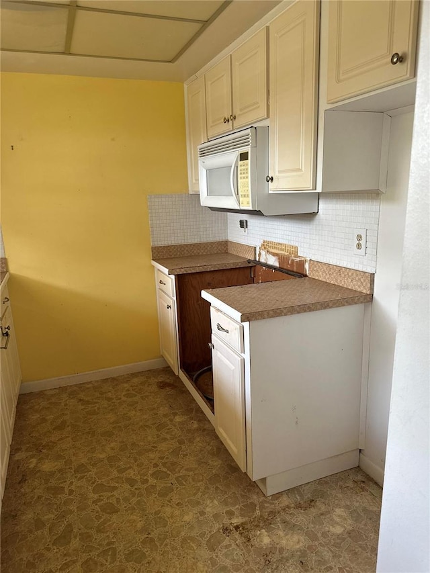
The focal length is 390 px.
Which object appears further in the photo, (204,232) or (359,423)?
(204,232)

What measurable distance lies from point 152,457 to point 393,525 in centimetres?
170

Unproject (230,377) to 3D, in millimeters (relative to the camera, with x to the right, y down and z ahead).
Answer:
(72, 430, 1871)

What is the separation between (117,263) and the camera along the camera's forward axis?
305 centimetres

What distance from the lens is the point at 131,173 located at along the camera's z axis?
2.95m

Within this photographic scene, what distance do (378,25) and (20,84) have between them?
2298 millimetres

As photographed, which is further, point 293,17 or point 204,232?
point 204,232

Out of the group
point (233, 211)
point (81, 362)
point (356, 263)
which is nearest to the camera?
point (356, 263)

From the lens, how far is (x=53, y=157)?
9.04ft

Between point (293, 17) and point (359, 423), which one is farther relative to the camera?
point (359, 423)

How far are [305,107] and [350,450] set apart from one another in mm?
1642

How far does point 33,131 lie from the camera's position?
2676mm

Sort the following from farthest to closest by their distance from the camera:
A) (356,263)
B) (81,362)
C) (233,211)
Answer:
(81,362)
(233,211)
(356,263)

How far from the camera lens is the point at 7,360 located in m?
2.40

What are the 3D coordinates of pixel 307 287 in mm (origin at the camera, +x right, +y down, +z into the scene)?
(468, 3, 2000)

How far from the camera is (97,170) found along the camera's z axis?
287 cm

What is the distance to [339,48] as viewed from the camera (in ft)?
4.64

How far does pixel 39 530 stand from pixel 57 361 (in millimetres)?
1453

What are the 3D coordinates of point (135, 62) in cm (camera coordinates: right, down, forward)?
(-49, -139, 245)

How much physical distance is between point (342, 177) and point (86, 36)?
149cm

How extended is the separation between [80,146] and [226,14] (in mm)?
1425

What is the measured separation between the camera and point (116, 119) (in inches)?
112

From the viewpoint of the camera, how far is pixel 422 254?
0.60 meters
